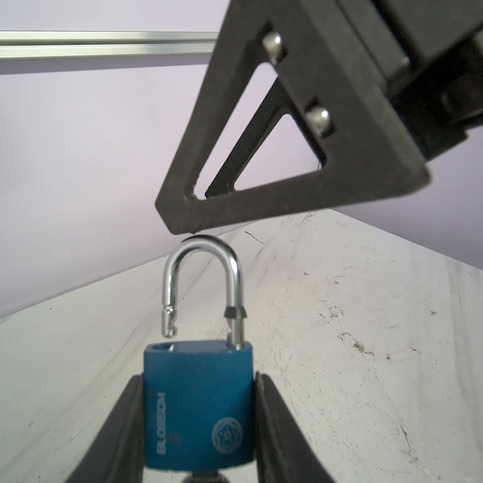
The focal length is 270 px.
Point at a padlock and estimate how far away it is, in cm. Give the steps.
Location: (199, 374)
Edges: (144, 355), (252, 353)
Apparent size = sqrt((252 - 144)**2 + (355 - 353)**2) = 108 px
Real size ~ 3.6 cm
Distance from the camera = focal length * real size / apparent size = 270 * 3.6 / 108 = 9.0 cm
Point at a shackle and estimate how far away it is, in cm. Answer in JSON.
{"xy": [234, 284], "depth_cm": 9.8}
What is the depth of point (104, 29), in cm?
41.6
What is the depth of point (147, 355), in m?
0.09
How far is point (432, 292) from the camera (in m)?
0.48
